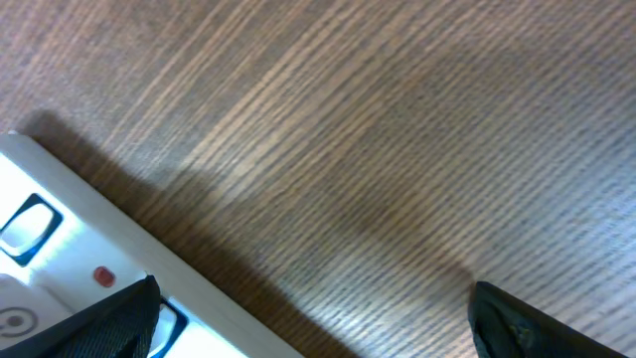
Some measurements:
(1) Along the approach direction, how far is the socket at pixel (60, 250) past the fingertips in centimetres?
Solution: Around 1.2 centimeters forward.
(2) Would you say the socket at pixel (60, 250) is left or right of the gripper?
Solution: left
